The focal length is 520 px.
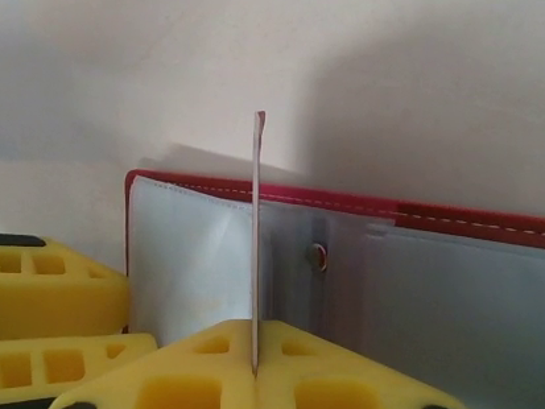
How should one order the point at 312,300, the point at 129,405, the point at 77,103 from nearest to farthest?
the point at 129,405 < the point at 312,300 < the point at 77,103

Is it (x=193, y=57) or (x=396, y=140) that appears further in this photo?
(x=193, y=57)

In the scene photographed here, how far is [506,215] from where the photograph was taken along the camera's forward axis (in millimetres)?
101

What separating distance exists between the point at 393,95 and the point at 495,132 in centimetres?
2.4

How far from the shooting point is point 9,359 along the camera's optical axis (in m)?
0.13

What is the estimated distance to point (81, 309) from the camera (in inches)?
6.50

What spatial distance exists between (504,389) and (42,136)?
0.21 meters

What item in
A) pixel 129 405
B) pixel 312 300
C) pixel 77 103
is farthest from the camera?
pixel 77 103

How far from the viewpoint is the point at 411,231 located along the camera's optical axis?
0.11m

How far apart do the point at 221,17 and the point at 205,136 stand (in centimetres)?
3.6

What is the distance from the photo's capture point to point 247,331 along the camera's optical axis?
0.09 meters

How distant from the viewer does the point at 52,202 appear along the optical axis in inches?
8.86

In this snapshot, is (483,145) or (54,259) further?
(54,259)

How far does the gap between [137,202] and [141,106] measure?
1.44 inches

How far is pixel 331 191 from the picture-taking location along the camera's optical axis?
0.13m

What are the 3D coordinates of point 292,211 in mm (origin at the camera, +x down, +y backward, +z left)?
(2, -134, -5)

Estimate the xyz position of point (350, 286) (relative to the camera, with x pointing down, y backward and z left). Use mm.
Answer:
(19, -124, -18)

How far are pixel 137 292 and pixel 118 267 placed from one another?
0.03 meters

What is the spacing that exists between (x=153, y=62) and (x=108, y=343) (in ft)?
0.30

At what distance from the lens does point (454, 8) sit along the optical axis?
0.344ft

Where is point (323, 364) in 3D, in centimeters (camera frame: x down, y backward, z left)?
(2.3, -7.6, -0.7)

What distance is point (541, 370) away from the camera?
9.7cm
